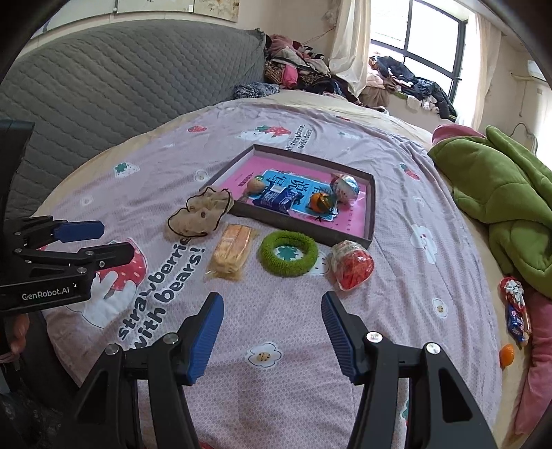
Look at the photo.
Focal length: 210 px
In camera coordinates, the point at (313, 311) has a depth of 23.8 centimeters.
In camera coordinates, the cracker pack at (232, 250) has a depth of 26.0 centimeters.
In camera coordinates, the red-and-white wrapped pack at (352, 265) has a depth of 24.2 centimeters.
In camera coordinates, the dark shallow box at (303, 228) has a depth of 31.7 centimeters.
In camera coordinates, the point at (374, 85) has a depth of 178.5 centimeters.
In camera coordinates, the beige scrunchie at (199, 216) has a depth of 28.0 centimeters.
